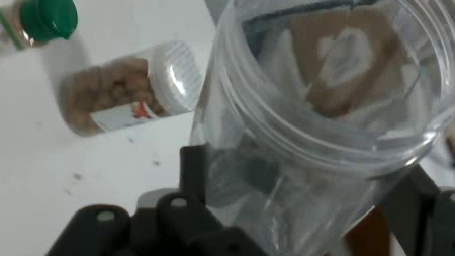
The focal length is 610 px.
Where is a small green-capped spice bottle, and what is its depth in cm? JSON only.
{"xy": [35, 19], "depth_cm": 41.8}
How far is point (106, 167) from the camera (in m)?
0.593
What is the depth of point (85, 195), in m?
0.556
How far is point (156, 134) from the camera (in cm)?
68.0
